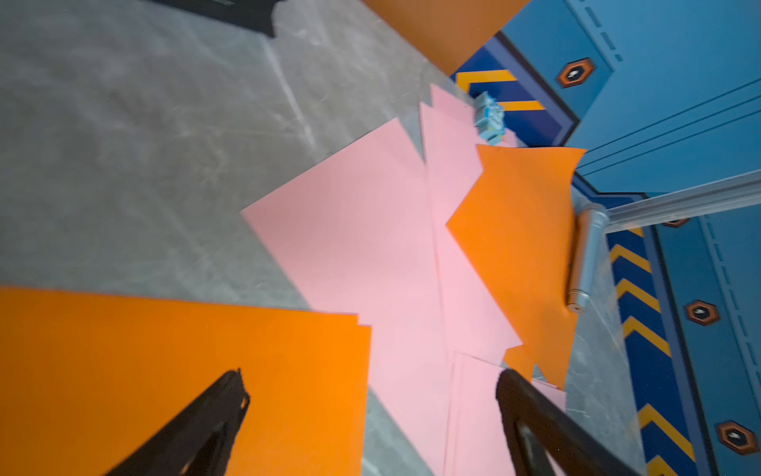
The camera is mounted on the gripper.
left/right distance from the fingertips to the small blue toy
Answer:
Probably 0.181 metres to the right.
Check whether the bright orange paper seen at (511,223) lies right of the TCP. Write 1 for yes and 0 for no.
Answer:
1
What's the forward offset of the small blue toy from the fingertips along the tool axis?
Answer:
0.381 metres more.
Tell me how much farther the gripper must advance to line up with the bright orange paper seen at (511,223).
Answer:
0.305 metres.
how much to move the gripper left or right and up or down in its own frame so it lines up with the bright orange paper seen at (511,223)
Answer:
Move the gripper 0.211 metres to the right and 0.082 metres down.
